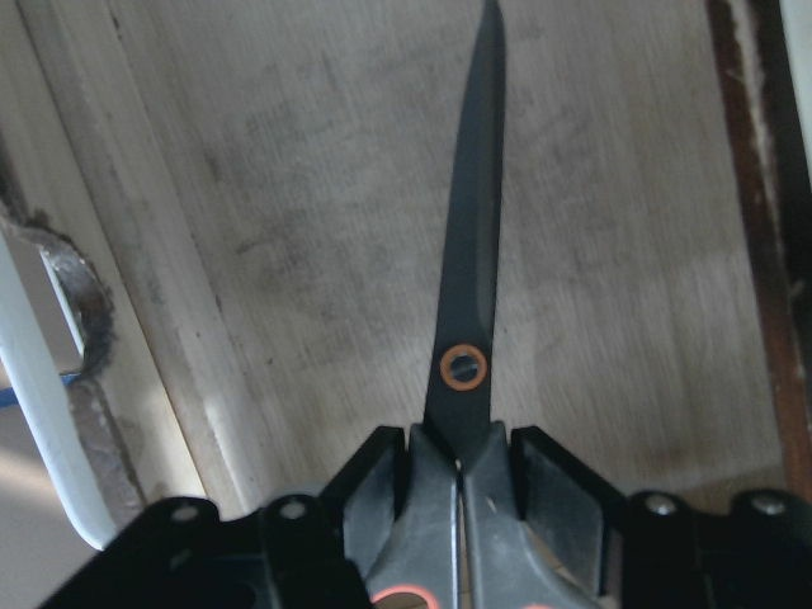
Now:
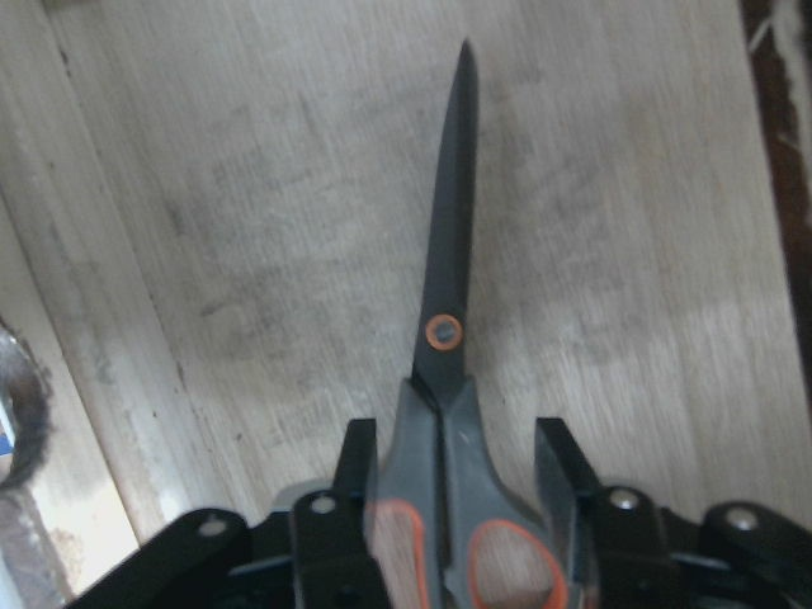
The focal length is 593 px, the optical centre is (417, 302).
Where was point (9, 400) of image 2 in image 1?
[79, 312]
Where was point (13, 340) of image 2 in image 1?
[82, 261]
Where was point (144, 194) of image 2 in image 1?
[185, 145]
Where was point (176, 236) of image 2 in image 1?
[214, 182]
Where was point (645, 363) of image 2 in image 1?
[635, 297]
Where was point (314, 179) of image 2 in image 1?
[335, 130]
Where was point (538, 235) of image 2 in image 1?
[537, 179]
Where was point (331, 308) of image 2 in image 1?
[351, 247]
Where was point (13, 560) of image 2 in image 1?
[87, 438]
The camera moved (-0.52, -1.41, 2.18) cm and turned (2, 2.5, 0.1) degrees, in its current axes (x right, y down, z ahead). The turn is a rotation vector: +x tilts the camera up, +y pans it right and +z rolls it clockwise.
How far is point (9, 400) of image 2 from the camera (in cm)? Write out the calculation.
Same point in image 1: (79, 312)
Lens distortion: small
Without the rotation = (79, 312) rotated by (-2, -2.5, -0.1) degrees = (43, 334)
Parallax in y = 334 - 400 = -66 px
Pixels from centre = 334 - 302 = 32 px
Depth = (focal length · move down - pixels from centre · move ahead) / parallax = (593 · (-1.41) - 32 · 2.18) / (-66) = (-836.13 - 69.76) / (-66) = -905.89 / (-66) = 13.7 cm
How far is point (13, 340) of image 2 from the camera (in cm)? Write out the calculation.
Same point in image 1: (82, 261)
Lens distortion: small
Without the rotation = (82, 261) rotated by (-2, -2.5, -0.1) degrees = (48, 282)
Parallax in y = 282 - 340 = -58 px
Pixels from centre = 282 - 302 = -20 px
Depth = (focal length · move down - pixels from centre · move ahead) / parallax = (593 · (-1.41) - (-20) · 2.18) / (-58) = (-836.13 - (-43.6)) / (-58) = -792.53 / (-58) = 13.7 cm
